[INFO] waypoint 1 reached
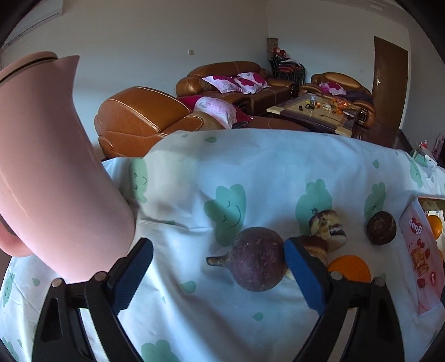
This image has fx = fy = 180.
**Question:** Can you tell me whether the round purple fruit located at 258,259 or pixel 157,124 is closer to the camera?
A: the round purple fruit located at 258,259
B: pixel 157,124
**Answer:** A

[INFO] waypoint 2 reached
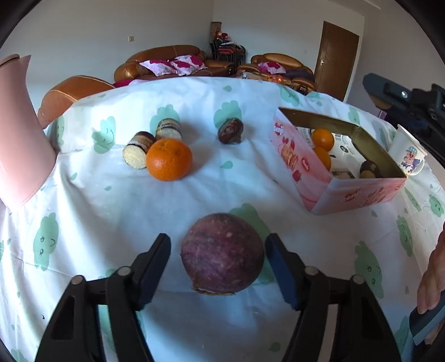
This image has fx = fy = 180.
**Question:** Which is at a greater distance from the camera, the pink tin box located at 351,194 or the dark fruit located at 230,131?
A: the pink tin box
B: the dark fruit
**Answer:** B

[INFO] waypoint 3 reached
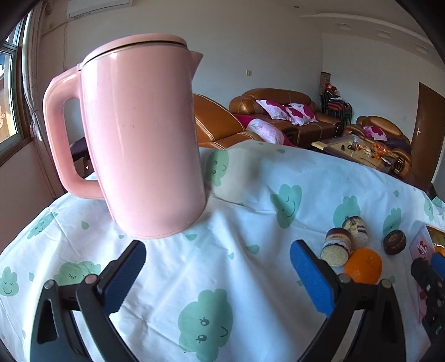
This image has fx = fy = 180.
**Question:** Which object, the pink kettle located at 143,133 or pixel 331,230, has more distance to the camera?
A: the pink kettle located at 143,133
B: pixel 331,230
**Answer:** B

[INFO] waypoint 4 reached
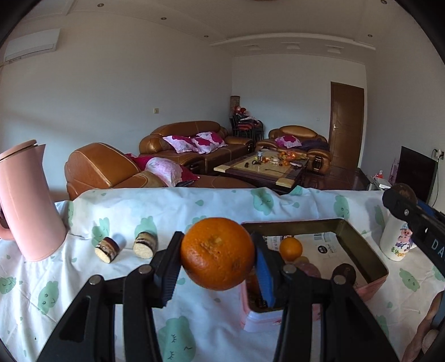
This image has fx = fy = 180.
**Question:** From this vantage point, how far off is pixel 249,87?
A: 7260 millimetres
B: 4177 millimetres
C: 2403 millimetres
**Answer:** B

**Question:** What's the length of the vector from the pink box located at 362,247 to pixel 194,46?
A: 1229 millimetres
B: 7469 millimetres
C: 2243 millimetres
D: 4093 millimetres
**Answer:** D

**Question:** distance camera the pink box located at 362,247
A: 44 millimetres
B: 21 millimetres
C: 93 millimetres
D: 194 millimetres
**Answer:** D

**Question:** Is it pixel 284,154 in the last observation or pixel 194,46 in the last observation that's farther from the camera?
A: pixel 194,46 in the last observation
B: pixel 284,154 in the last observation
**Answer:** A

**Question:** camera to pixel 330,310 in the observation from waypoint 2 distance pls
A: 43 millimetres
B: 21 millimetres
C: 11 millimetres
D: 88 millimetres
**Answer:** D

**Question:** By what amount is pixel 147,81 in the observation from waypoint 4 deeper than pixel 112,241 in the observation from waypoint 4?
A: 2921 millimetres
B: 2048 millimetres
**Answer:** B

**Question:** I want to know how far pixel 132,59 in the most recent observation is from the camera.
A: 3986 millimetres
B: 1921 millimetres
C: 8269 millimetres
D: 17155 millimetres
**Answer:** B

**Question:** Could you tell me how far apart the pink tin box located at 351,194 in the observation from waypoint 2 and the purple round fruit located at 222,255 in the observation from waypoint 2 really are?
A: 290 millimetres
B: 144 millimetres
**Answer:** B

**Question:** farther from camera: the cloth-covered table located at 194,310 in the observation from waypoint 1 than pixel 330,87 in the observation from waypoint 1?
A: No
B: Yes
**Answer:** A

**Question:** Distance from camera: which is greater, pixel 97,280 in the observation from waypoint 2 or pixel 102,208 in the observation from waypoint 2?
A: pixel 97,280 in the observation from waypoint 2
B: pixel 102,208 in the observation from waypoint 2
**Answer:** B

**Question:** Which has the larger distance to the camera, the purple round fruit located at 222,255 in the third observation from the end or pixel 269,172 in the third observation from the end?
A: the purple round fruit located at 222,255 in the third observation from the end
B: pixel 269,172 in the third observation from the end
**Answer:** B

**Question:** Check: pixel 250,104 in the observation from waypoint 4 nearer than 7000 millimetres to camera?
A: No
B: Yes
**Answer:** B

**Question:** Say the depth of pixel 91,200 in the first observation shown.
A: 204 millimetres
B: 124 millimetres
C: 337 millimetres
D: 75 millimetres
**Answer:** B

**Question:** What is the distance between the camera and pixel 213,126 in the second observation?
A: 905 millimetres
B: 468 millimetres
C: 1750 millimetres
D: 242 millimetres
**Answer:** D

